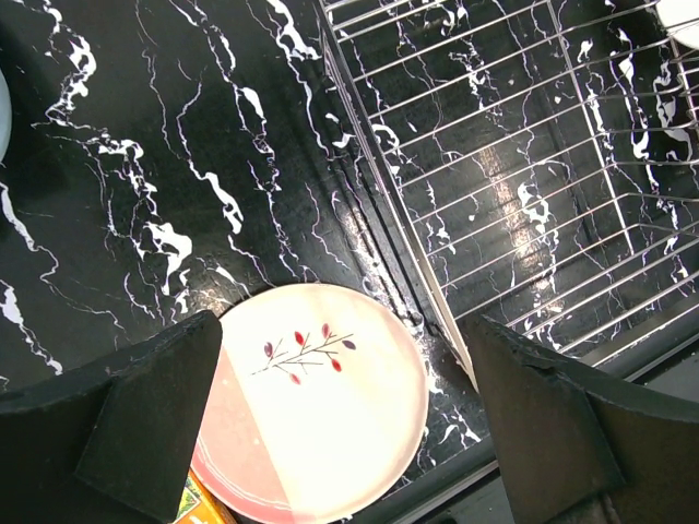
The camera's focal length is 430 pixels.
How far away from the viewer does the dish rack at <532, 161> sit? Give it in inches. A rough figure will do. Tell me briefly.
Looks like 15 in.
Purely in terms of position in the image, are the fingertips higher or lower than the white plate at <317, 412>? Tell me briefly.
In the image, the fingertips appear higher than the white plate at <317, 412>.
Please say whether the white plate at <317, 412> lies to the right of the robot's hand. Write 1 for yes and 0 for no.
0
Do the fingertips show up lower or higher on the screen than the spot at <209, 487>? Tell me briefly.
The fingertips are higher in the photo.
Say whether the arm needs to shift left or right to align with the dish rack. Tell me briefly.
Looks like right.
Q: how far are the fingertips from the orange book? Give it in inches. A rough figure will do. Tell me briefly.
My estimate: 11 in.
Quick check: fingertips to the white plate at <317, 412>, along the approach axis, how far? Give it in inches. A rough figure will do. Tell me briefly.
2 in ahead.
